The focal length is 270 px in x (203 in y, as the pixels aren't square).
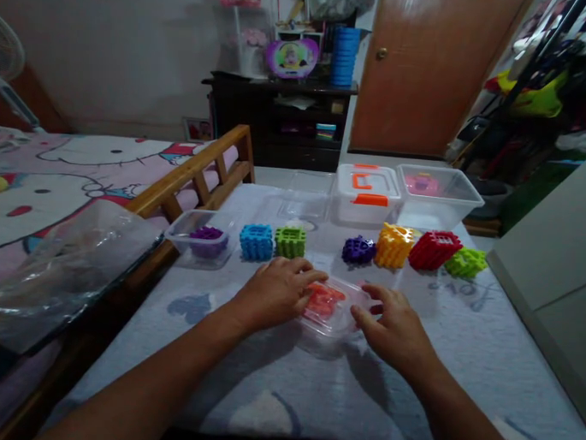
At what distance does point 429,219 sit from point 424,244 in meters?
0.182

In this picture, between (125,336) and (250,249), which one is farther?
(250,249)

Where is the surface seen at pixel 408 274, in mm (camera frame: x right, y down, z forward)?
(220, 138, 490)

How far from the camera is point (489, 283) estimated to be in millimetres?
474

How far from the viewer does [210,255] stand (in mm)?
483

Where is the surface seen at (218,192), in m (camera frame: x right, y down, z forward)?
(-0.244, -0.123, 0.906)

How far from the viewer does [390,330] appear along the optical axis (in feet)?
0.918

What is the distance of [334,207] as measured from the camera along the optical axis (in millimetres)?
656

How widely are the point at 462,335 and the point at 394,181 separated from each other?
419mm

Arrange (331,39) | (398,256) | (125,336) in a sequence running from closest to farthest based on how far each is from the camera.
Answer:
(125,336)
(398,256)
(331,39)

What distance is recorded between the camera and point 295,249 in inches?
19.34

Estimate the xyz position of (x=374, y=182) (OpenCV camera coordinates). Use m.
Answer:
(0.195, -0.119, 0.621)

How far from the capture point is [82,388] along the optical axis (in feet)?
1.070

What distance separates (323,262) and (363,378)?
0.240 meters

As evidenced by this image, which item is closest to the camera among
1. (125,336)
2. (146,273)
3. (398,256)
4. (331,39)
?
(125,336)

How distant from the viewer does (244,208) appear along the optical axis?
662 mm

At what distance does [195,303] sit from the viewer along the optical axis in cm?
43.5

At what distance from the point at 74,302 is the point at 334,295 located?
0.365m

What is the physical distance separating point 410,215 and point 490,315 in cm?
29.9

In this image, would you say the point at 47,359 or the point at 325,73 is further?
the point at 325,73

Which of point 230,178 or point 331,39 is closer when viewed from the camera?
point 230,178

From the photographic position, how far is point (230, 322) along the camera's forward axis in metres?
0.267

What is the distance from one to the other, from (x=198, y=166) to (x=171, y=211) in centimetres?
18.2
